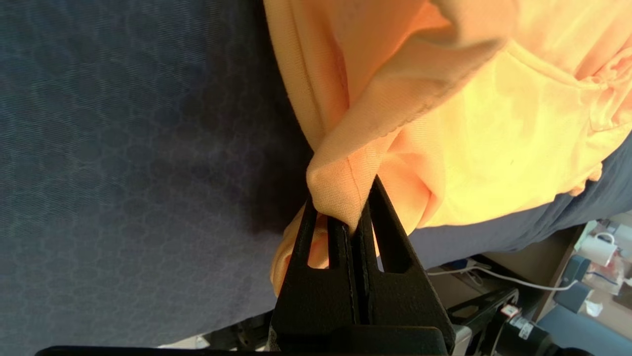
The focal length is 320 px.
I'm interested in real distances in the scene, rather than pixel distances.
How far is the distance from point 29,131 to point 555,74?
26.1 centimetres

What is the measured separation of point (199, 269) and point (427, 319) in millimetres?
90

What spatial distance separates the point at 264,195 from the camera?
0.13 m

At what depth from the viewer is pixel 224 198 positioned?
0.12 metres

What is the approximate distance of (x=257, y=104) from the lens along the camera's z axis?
107 mm

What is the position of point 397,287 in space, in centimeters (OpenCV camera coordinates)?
(2.0, 2.6, 8.0)

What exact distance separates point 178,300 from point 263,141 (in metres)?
0.08

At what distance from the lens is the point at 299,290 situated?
78 millimetres

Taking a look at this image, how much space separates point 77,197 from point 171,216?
2.7 centimetres

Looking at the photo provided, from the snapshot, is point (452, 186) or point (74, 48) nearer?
point (74, 48)

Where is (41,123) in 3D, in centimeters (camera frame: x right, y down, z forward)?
(-6.5, -1.4, 7.6)

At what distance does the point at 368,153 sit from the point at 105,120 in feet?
0.24

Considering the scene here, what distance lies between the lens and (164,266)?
0.12 metres

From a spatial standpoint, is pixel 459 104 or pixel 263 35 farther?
pixel 459 104

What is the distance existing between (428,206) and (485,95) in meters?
0.07

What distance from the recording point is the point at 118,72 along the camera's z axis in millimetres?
79

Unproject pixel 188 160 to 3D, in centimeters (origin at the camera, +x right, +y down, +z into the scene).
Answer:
(-4.0, -0.7, 10.1)

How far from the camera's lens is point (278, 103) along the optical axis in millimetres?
111

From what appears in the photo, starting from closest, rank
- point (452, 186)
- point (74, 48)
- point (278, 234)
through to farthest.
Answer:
point (74, 48)
point (278, 234)
point (452, 186)

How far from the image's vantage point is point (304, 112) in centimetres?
10.4

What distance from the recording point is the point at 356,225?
0.325 ft

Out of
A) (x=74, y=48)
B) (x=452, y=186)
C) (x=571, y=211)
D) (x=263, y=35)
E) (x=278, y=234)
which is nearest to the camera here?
(x=74, y=48)

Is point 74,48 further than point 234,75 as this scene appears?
No
